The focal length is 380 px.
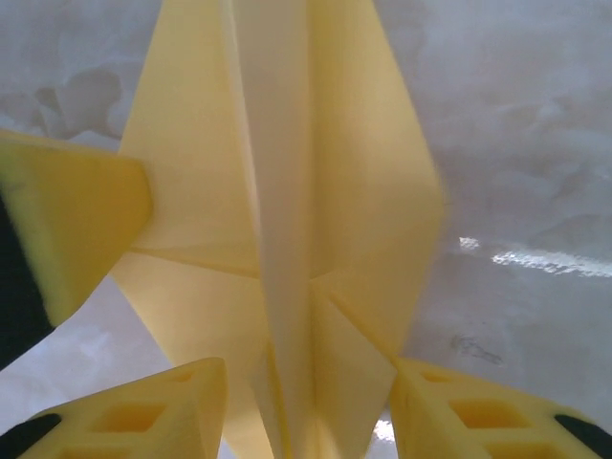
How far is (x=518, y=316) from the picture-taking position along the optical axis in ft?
0.355

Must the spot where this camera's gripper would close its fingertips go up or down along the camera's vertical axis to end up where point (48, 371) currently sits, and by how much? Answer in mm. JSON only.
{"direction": "down", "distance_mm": 19}

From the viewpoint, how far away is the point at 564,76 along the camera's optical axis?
10.5 cm

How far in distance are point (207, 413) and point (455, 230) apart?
83 mm

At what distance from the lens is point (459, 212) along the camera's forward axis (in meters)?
0.112

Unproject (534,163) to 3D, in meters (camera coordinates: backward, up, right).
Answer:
(-0.107, 0.020, 0.065)

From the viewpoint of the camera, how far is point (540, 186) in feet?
0.350

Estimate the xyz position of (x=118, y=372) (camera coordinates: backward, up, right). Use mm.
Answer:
(-139, -52, -70)

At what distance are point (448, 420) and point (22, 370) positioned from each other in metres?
0.165

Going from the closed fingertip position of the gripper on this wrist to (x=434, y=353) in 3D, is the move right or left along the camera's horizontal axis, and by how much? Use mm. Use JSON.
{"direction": "right", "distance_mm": 38}

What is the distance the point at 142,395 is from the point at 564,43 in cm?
13.9

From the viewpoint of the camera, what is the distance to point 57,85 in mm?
145

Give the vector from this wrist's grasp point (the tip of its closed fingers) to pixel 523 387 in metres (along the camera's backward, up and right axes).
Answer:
(-0.015, -0.009, 0.062)

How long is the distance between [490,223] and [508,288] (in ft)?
0.064

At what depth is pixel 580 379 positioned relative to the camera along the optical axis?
0.104 metres

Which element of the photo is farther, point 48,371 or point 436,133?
point 48,371

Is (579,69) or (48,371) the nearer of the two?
(579,69)

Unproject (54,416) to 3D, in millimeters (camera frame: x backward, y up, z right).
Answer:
(-63, -31, -43)

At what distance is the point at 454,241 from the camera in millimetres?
112

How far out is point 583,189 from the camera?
104mm

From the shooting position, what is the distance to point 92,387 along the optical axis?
5.58 inches

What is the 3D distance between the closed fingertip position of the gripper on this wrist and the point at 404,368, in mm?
24

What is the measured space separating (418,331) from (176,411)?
2.97 inches

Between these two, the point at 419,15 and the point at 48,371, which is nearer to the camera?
the point at 419,15

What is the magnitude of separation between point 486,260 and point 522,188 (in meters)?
0.023
